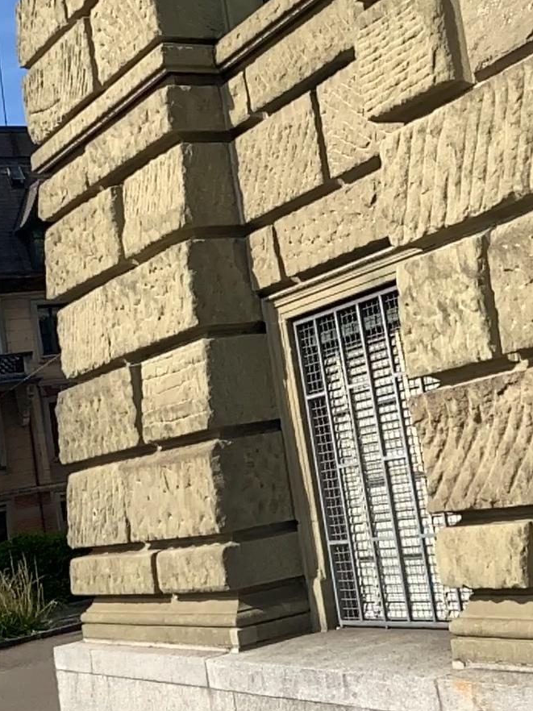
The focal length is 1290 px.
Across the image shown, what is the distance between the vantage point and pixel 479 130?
442 cm

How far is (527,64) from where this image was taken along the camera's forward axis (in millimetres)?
4167

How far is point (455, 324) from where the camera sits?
4564 millimetres

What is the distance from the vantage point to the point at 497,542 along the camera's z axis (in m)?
4.47

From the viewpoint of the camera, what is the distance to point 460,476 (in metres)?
4.57
